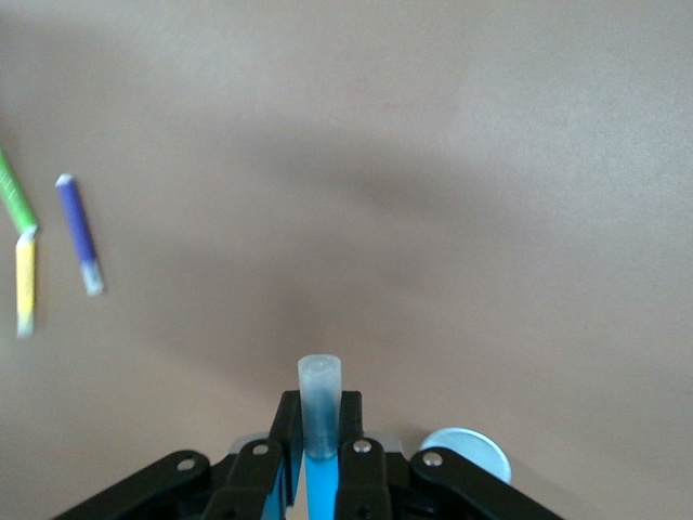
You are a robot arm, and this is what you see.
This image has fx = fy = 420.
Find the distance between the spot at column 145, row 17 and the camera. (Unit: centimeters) Approximately 39 cm
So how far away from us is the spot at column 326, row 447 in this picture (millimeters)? Approximately 158 mm
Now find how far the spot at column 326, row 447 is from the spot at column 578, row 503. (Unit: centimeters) Approximately 33 cm
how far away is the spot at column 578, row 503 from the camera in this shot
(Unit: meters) Approximately 0.37 m
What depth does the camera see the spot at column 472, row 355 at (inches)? Approximately 14 in
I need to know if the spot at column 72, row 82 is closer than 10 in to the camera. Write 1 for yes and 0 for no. 0
